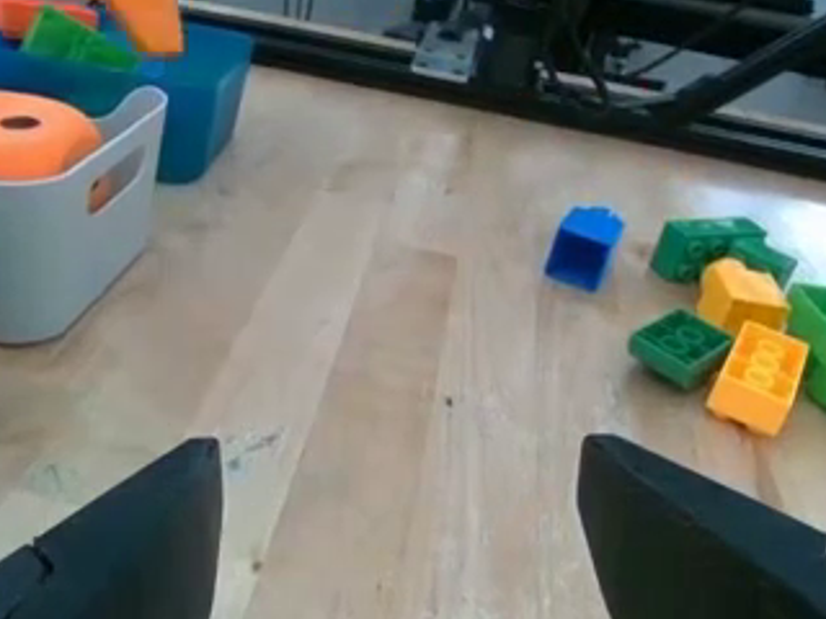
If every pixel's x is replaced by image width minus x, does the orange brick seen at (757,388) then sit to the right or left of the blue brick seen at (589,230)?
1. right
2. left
2. left
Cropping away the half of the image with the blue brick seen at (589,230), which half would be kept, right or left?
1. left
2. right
1. left
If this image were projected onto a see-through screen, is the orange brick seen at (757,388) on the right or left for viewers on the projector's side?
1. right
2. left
1. right
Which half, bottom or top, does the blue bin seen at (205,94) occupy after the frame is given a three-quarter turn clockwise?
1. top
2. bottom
2. bottom
